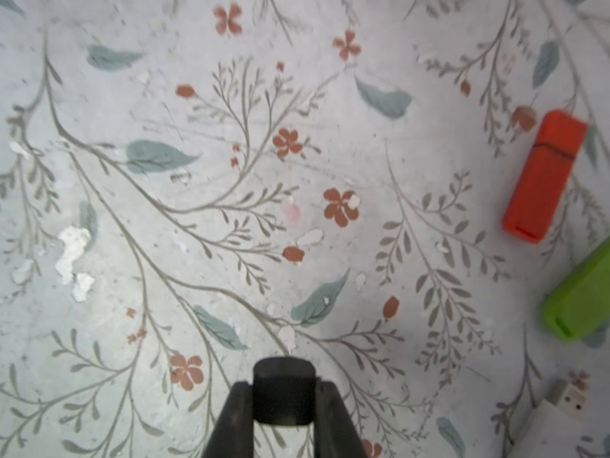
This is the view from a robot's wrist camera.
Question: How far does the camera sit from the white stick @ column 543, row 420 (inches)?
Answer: 5.8 in

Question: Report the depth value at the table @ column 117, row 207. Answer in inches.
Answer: 5.9 in

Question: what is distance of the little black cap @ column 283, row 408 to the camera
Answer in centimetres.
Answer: 9.0 cm

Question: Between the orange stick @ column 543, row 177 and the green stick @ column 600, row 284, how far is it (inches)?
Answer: 2.0 in

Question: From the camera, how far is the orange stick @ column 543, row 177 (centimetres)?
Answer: 14.9 cm

